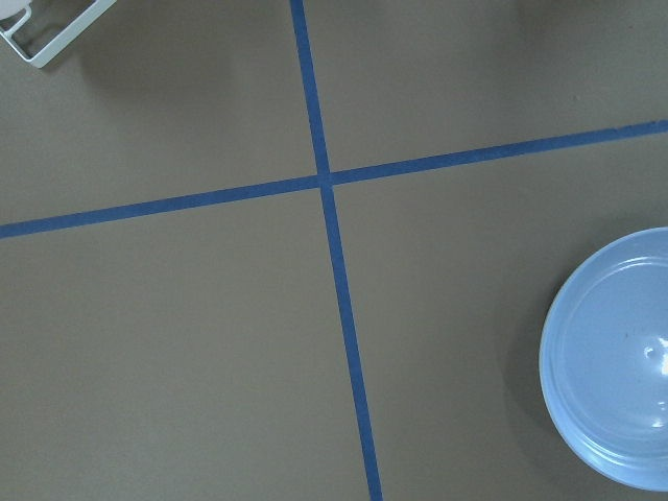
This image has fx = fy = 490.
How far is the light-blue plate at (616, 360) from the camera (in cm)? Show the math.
Actual size: about 17.4 cm
Edges: (603, 247), (603, 475)
Size in the image = 475 - 247 = 228 px
Depth = focal length * actual size / size in the image = 490 * 17.4 / 228 = 37.4 cm
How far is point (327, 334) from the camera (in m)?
0.387
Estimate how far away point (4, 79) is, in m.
0.377
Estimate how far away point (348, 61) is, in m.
0.381
